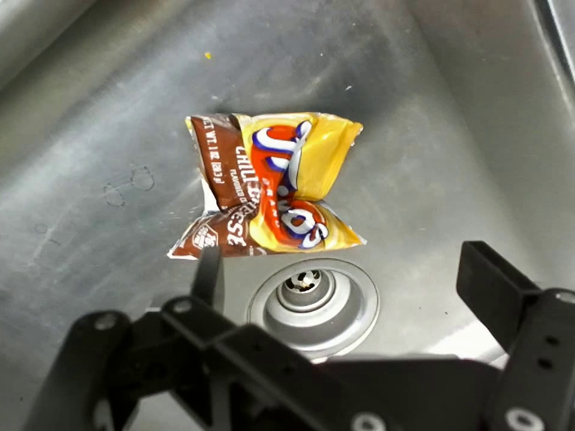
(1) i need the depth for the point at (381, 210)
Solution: 339 mm
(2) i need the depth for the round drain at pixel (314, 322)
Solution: 424 mm
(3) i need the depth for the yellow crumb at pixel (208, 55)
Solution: 258 mm
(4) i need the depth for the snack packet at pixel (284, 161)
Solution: 242 mm
